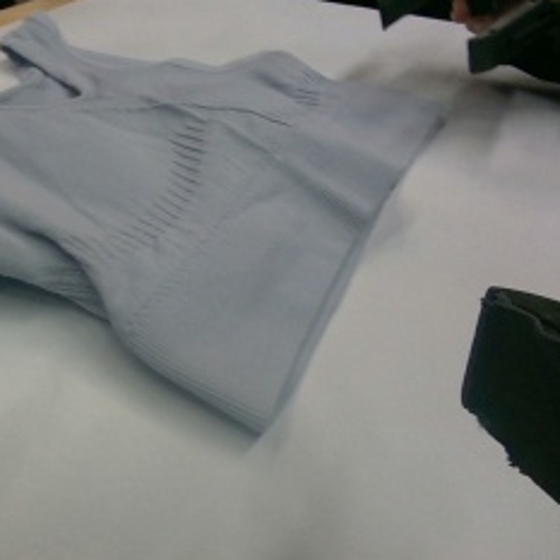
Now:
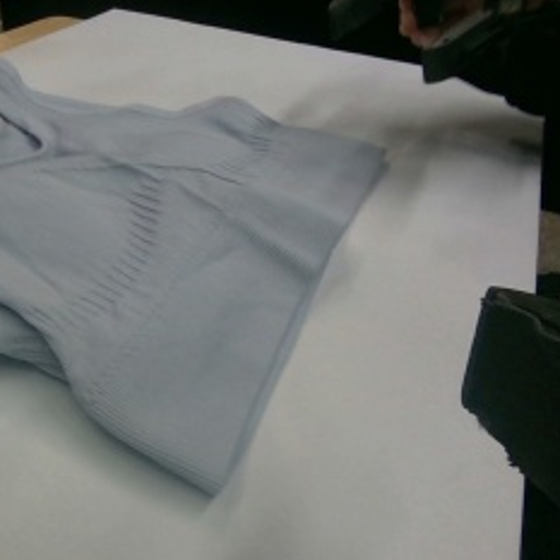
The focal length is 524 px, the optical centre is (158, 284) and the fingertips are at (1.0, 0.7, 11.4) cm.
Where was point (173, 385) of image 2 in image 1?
[217, 322]
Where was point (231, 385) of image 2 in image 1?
[279, 326]
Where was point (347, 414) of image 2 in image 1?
[403, 362]
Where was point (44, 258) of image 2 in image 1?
[83, 193]
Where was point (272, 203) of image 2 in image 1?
[324, 146]
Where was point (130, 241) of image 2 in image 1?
[173, 180]
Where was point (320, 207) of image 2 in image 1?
[375, 154]
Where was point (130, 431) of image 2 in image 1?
[172, 364]
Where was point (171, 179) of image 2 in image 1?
[217, 119]
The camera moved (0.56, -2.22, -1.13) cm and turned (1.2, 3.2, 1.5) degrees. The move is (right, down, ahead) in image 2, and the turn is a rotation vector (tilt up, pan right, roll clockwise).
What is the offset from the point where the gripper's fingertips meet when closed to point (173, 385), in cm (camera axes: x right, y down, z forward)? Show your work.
In image 1: (217, 322)
Lens distortion: small
With the camera's turn undone = (217, 322) rotated by (-1.2, -3.2, -1.5) degrees = (189, 332)
Disparity in y = 332 - 385 = -53 px
Pixels from centre = 332 - 284 = 48 px
Depth = (focal length * move down - pixels from centre * move ahead) / disparity = (524 * (-2.22) - 48 * (-1.13)) / (-53) = (-1163.28 - (-54.24)) / (-53) = -1109.04 / (-53) = 20.9 cm
Right of the camera = (x - centre x) * depth / focal length = (173 - 158) * 20.9 / 524 = 0.6 cm
Down from the camera = (y - centre y) * depth / focal length = (385 - 284) * 20.9 / 524 = 4.0 cm
Offset = (right, down, depth) - fingertips = (0.6, 4.0, 20.9) - (1.0, 0.7, 11.4) = (-0.4, 3.3, 9.5) cm
Between the fingers? no
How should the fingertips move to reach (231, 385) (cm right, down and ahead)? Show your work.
In image 1: (279, 326)
Lens distortion: small
With the camera's turn undone = (279, 326) rotated by (-1.2, -3.2, -1.5) degrees = (250, 334)
Disparity in y = 334 - 385 = -51 px
Pixels from centre = 334 - 284 = 50 px
Depth = (focal length * move down - pixels from centre * move ahead) / disparity = (524 * (-2.22) - 50 * (-1.13)) / (-51) = (-1163.28 - (-56.5)) / (-51) = -1106.78 / (-51) = 21.7 cm
Right of the camera = (x - centre x) * depth / focal length = (231 - 158) * 21.7 / 524 = 3.0 cm
Down from the camera = (y - centre y) * depth / focal length = (385 - 284) * 21.7 / 524 = 4.2 cm
Offset = (right, down, depth) - fingertips = (3.0, 4.2, 21.7) - (1.0, 0.7, 11.4) = (2.0, 3.5, 10.3) cm
Between the fingers? no
